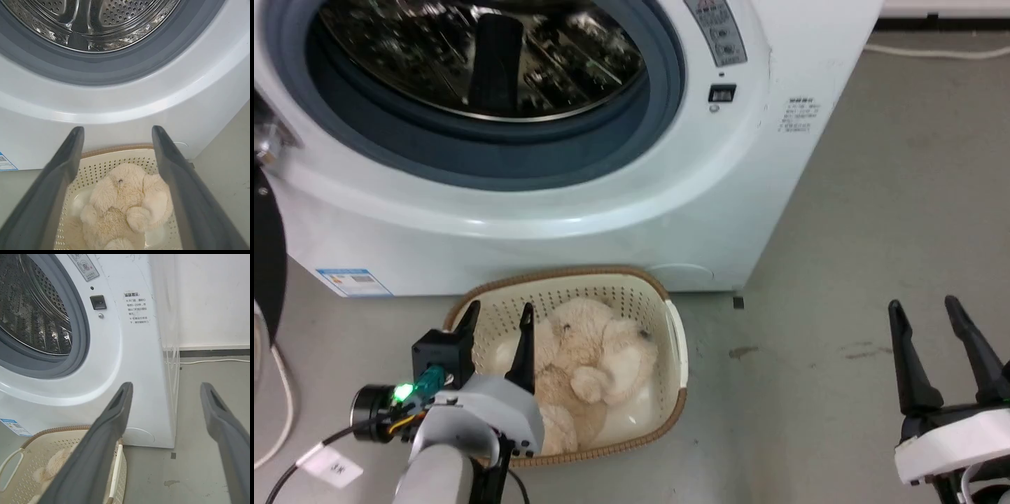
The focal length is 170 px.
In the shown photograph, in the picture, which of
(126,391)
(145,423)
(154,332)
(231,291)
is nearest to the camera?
(126,391)

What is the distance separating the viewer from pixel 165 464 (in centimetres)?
52.3

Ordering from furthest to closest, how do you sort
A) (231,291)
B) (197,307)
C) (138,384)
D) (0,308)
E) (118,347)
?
(197,307)
(231,291)
(0,308)
(138,384)
(118,347)

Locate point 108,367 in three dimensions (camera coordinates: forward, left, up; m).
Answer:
(0.378, 0.034, 0.024)

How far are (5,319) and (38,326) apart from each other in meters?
0.090

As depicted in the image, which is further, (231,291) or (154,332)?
(231,291)

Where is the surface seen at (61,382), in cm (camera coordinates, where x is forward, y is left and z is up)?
(46.5, 15.5, -1.0)

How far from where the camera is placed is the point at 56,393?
0.501 m

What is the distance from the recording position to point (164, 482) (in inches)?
19.08

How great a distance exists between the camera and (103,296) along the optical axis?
27.9 centimetres

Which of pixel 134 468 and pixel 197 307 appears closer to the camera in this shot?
pixel 134 468

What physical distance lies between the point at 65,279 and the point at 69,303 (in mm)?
36

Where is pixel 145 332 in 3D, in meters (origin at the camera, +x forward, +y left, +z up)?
(0.275, -0.033, 0.076)

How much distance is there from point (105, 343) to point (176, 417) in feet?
1.182

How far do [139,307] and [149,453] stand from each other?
47.7cm

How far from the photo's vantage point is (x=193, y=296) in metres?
0.682

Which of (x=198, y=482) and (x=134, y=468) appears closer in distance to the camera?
(x=198, y=482)

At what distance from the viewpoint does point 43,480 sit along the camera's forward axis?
0.467 meters

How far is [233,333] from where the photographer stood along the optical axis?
28.24 inches

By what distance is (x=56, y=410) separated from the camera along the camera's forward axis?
521 mm

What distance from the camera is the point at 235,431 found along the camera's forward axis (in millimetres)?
67

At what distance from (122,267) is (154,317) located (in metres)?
0.078

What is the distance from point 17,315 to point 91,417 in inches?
13.69
